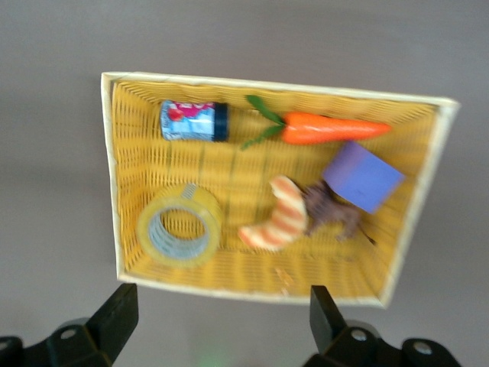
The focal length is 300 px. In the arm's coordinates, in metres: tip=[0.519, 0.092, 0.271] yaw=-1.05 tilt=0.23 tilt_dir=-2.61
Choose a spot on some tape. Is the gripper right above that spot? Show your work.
Tape: at (170, 250)
Spot straight below the gripper: (236, 163)
Error right in the picture: about -0.094 m
Error up in the picture: about -0.118 m
Picture right, in the arm's axes = (cos(yaw), sin(yaw)) = (cos(-1.05), sin(-1.05)) = (0.498, -0.867)
Picture up, in the arm's axes = (-sin(yaw), cos(yaw)) = (0.867, 0.498)
Move = error right * picture right + error up * picture up = -0.094 * (0.498, -0.867) + (-0.118) * (0.867, 0.498) = (-0.149, 0.023) m
Target = tip + move = (0.519, 0.092) + (-0.149, 0.023) = (0.370, 0.115) m
Length of the move = sqrt((-0.149)^2 + 0.023^2) = 0.151 m
Lined up (within 0.02 m)? 0.151 >= 0.02, so no
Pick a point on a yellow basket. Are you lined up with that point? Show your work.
Yellow basket: at (359, 271)
Spot straight below the gripper: (236, 163)
Error right in the picture: about 0.185 m
Error up in the picture: about -0.165 m
Picture right, in the arm's axes = (cos(yaw), sin(yaw)) = (cos(-1.05), sin(-1.05)) = (0.498, -0.867)
Picture up, in the arm's axes = (-sin(yaw), cos(yaw)) = (0.867, 0.498)
Move = error right * picture right + error up * picture up = 0.185 * (0.498, -0.867) + (-0.165) * (0.867, 0.498) = (-0.051, -0.243) m
Target = tip + move = (0.519, 0.092) + (-0.051, -0.243) = (0.468, -0.151) m
Length of the move = sqrt((-0.051)^2 + (-0.243)^2) = 0.248 m
Lined up (within 0.02 m)? 0.248 >= 0.02, so no
